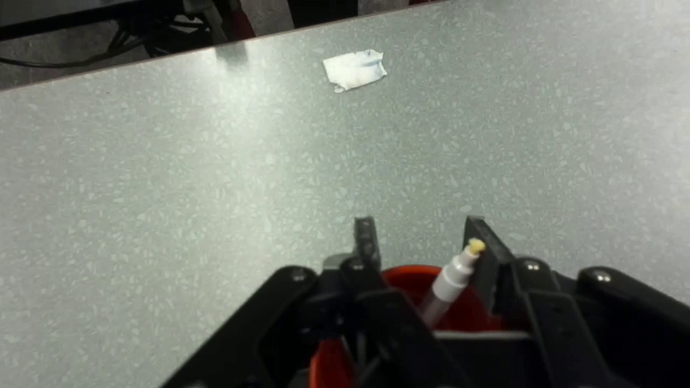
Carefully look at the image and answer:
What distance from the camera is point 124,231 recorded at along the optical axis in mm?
259

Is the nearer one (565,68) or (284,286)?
(284,286)

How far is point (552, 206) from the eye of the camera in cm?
25.2

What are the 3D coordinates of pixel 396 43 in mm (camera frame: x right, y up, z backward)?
(34, 105, -273)

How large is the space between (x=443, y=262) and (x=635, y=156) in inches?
5.60

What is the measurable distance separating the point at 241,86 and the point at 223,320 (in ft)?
0.51

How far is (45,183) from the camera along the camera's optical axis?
265 millimetres

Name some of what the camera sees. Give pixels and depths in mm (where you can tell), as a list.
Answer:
- marker (450, 280)
- white scrap (354, 70): 270 mm

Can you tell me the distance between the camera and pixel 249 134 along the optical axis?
0.27 m

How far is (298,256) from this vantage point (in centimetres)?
25.3

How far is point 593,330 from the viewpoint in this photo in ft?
0.37

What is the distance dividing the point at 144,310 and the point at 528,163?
10.39 inches

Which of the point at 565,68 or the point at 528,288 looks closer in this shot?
the point at 528,288

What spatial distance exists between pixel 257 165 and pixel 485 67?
0.17 meters

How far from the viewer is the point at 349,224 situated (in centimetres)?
25.5

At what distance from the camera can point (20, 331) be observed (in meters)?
0.25

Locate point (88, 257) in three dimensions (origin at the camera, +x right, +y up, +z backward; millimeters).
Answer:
(-168, -40, -257)

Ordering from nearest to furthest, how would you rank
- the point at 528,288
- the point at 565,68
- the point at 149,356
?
the point at 528,288 → the point at 149,356 → the point at 565,68
